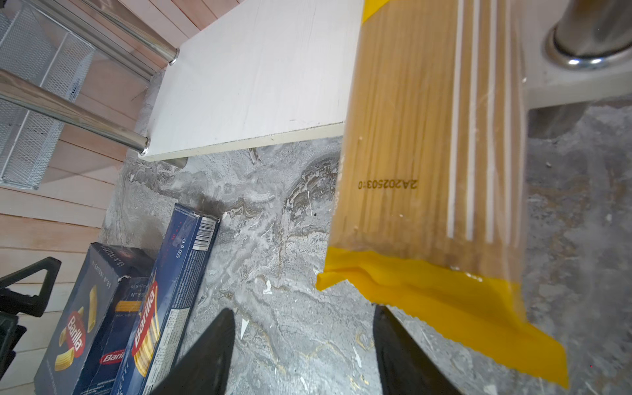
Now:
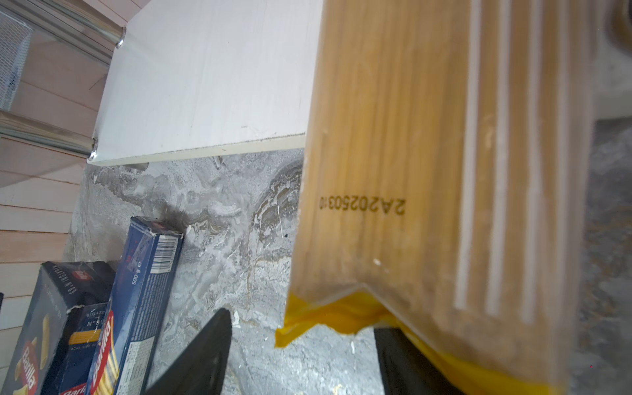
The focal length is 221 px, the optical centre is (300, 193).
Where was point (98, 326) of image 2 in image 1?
[139, 298]
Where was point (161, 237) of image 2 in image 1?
[203, 218]
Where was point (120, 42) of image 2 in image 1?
[174, 61]
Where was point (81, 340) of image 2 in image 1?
[125, 309]
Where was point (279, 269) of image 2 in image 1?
[309, 242]
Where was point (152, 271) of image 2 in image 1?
[194, 247]
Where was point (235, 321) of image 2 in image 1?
[267, 288]
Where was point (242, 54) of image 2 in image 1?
[290, 68]
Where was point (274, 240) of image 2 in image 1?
[304, 219]
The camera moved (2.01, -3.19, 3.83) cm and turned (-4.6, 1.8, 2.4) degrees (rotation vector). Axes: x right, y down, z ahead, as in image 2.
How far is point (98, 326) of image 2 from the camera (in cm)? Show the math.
Match in image 1: (139, 298)
Lens distortion: small, but non-square pixels can throw off triangulation
Estimated depth: about 26.7 cm
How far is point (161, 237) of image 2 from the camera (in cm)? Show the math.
Match in image 1: (203, 218)
Lens distortion: small
Without the rotation = (203, 218) rotated by (4.6, -1.8, -2.4) degrees = (196, 205)
Shift in x = 196 - 161 = 35 px
Pixels from centre = 196 - 300 = -104 px
Depth = (focal length * move right - pixels from centre * move ahead) / shift = (221 * 2.01 - (-104) * 3.83) / 35 = (444.21 - (-398.32)) / 35 = 842.53 / 35 = 24.1 cm
